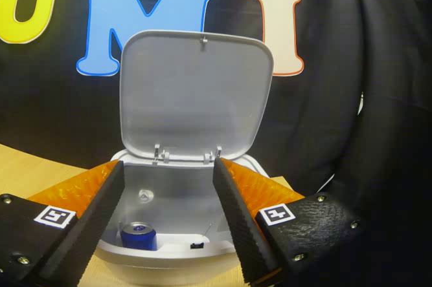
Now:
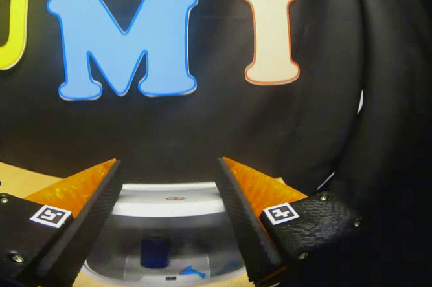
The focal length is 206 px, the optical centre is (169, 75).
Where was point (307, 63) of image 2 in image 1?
[311, 60]
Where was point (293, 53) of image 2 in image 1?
[298, 49]
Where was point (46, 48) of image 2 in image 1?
[69, 26]
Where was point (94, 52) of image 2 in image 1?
[117, 30]
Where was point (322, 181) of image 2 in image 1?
[323, 183]
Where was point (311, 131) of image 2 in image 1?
[314, 127]
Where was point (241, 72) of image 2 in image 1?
hidden
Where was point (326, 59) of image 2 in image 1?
[328, 58]
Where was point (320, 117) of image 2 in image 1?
[322, 114]
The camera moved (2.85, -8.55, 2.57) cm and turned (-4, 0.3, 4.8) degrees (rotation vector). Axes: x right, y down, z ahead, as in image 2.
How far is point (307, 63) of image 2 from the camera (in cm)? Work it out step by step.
Same point in image 1: (311, 60)
Lens distortion: too large to triangulate
Depth by eye: about 48.3 cm
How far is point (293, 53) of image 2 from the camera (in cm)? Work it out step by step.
Same point in image 1: (298, 49)
Lens distortion: too large to triangulate
Depth by eye: about 47.9 cm
